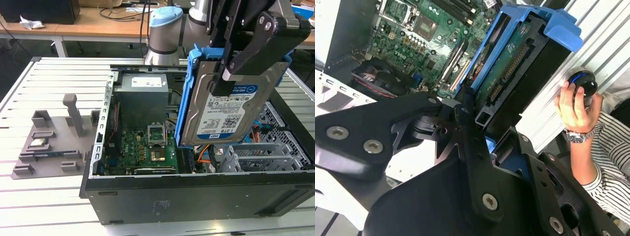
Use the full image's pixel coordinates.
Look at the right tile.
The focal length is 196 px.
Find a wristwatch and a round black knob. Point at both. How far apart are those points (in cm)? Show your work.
Wristwatch: at (579, 135), depth: about 51.9 cm
Round black knob: at (582, 83), depth: about 43.4 cm
Difference across the image: about 13.0 cm
Depth difference = 51.9 - 43.4 = 8.5 cm
Distance = sqrt(difference across the image^2 + depth difference^2) = sqrt(13.0^2 + 8.5^2) = 15.5 cm
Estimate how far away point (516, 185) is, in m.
0.084
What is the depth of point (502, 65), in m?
0.127
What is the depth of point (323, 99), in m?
0.529
